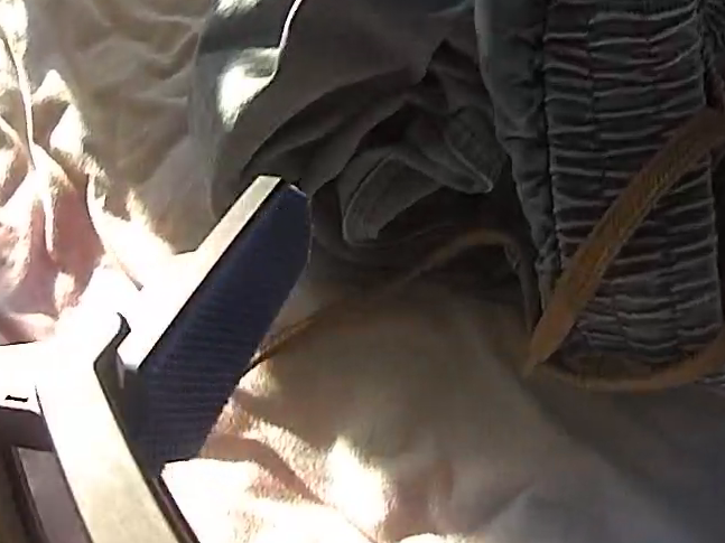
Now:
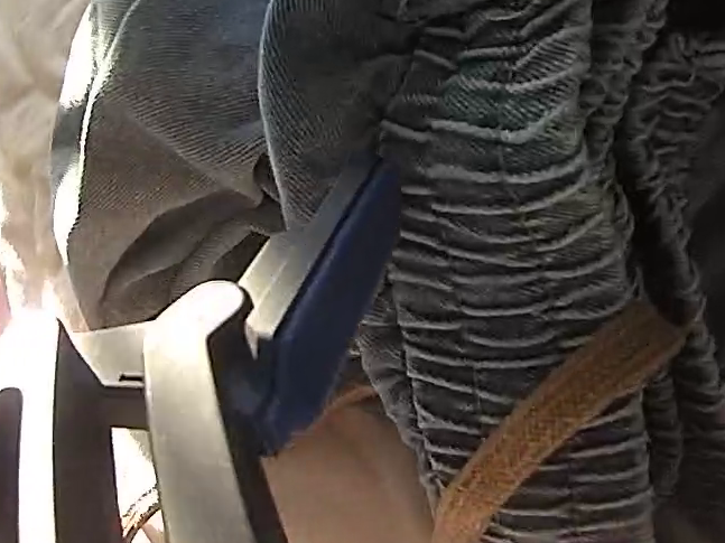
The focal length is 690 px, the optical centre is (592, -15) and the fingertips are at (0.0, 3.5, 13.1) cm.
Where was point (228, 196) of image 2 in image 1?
[402, 72]
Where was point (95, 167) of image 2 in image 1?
[298, 42]
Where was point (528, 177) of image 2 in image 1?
[661, 15]
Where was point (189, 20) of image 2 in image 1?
out of view
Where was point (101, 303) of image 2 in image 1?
[242, 174]
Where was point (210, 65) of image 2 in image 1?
out of view
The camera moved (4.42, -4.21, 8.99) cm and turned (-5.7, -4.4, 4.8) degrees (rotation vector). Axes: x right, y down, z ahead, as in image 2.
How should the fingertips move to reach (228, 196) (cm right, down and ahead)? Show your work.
In image 1: (402, 72)
Lens distortion: too large to triangulate
Estimated depth ~ 15.3 cm
Right of the camera ~ -9.3 cm
Down from the camera ~ 5.4 cm
Offset = (right, down, depth) - fingertips = (-9.3, 5.4, 15.3) - (0.0, 3.5, 13.1) = (-9.3, 1.9, 2.2) cm
Would closing now pinch that exact spot? no
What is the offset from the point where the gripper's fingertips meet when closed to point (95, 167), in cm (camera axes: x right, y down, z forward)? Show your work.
In image 1: (298, 42)
Lens distortion: too large to triangulate
Estimated depth ~ 13.9 cm
Right of the camera ~ -12.8 cm
Down from the camera ~ 4.7 cm
Offset = (right, down, depth) - fingertips = (-12.8, 4.7, 13.9) - (0.0, 3.5, 13.1) = (-12.8, 1.2, 0.8) cm
Would closing now pinch that exact spot? no
